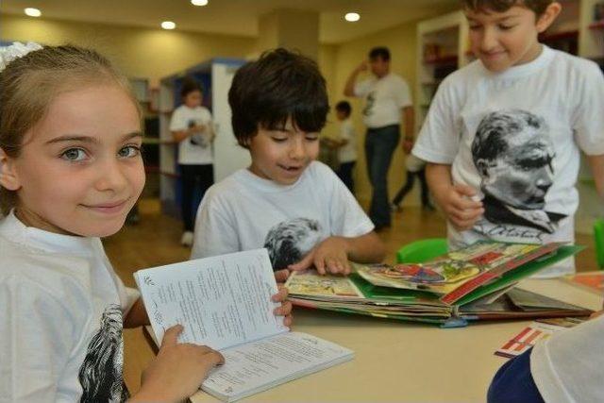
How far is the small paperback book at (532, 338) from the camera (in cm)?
77.1
